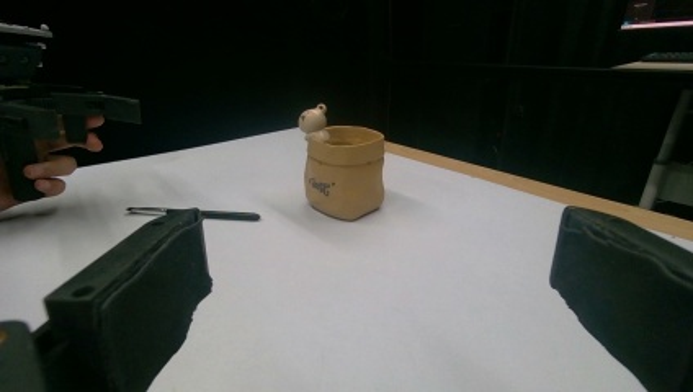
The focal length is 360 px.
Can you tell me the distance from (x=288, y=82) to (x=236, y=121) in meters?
0.253

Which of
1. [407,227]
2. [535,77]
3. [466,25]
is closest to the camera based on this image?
[407,227]

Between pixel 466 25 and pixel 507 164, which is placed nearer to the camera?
pixel 466 25

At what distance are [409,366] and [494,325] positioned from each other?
6.4cm

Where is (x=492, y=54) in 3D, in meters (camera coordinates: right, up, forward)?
(0.637, 0.615, 1.521)

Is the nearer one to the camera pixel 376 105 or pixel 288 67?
pixel 288 67

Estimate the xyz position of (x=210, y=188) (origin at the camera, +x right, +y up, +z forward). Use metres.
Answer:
(-0.164, 0.010, 0.432)

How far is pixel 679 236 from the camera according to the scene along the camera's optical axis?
33.4 cm

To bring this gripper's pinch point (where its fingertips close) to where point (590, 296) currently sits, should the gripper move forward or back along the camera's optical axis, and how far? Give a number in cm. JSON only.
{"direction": "back", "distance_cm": 3.9}

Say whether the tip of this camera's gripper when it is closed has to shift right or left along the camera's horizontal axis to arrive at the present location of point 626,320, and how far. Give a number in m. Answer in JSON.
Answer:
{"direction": "right", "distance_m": 0.043}

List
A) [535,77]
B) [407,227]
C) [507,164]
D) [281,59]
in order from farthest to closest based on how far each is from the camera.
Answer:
[507,164]
[281,59]
[535,77]
[407,227]

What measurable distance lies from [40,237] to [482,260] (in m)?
0.398

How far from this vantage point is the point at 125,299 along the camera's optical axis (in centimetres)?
6.0

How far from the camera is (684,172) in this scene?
131.0cm

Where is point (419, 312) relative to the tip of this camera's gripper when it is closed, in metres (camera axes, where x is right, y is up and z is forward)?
(0.039, -0.066, 0.116)

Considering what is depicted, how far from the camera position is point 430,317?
8.80 inches

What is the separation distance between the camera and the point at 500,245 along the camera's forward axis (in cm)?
30.0

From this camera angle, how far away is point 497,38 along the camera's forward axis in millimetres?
1510

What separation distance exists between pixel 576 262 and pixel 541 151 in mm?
2004

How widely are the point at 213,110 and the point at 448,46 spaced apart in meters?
0.987

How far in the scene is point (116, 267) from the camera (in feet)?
0.208

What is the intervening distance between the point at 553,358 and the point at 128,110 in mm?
419

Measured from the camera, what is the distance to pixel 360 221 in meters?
0.347

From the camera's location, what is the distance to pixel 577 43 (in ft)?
5.374

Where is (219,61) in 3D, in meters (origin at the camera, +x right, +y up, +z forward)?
(-0.379, 0.412, 1.070)

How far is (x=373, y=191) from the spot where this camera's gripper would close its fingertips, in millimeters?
237

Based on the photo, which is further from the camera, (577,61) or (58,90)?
(577,61)
